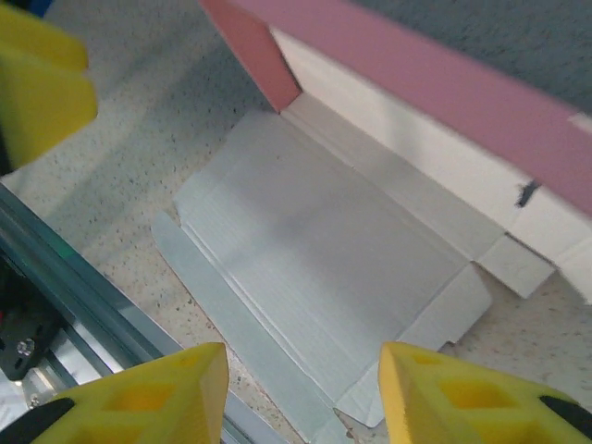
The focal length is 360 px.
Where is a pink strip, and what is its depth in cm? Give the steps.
Location: (247, 36)
Edges: (237, 57), (270, 34)
Apparent span = √((270 - 237)² + (57 - 34)²) = 40 px
Real span ≈ 2.8 cm
Distance from the camera = focal length × real span / apparent span = 360 × 2.8 / 40 = 25.2 cm
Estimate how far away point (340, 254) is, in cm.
25.8
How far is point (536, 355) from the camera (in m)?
0.203
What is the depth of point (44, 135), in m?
0.122
